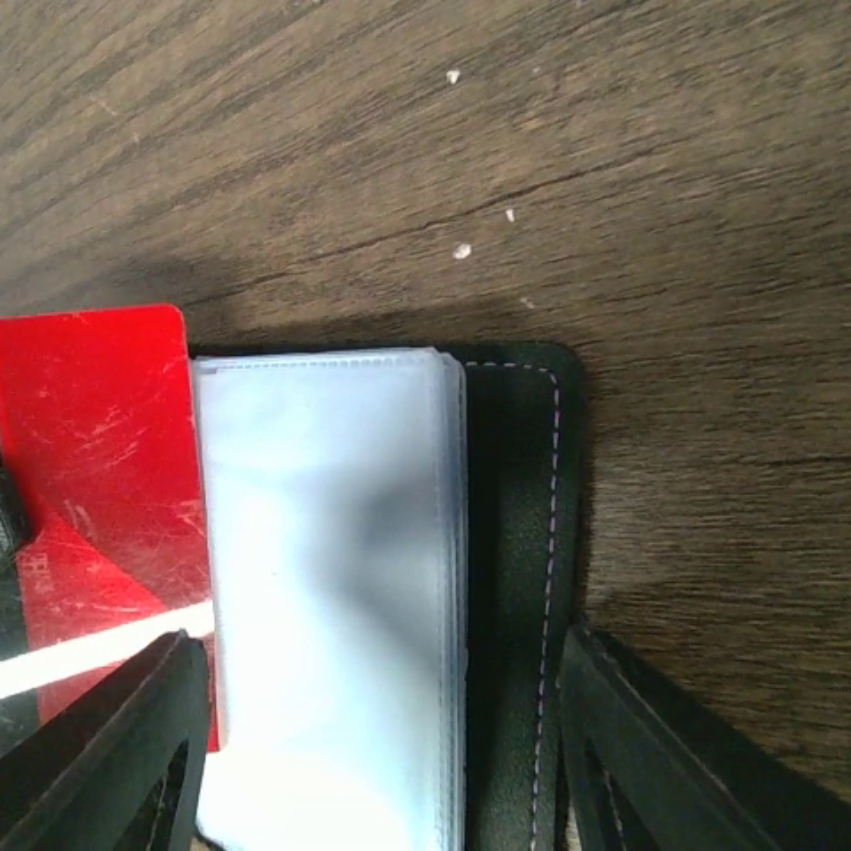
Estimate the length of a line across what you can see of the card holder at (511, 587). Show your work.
True size ≈ 1.5 cm
Opposite edges: (471, 598), (579, 595)
Size in pixels = √((579 − 471)² + (598 − 595)²) = 108 px
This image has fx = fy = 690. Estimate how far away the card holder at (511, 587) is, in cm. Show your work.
Distance = focal length × true size / size in pixels = 690 × 1.5 / 108 = 9.6 cm
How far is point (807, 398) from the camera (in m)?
0.08
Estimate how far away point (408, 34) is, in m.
0.11
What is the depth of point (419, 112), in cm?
11.1
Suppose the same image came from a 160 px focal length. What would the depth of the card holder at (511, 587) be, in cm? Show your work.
Distance = focal length × true size / size in pixels = 160 × 1.5 / 108 = 2.2 cm
